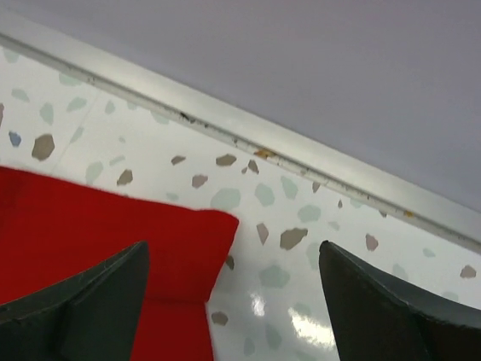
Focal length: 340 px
Is the red cloth seen at (35,229) leftward or rightward of the gripper? Format: JSON
=> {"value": "left"}
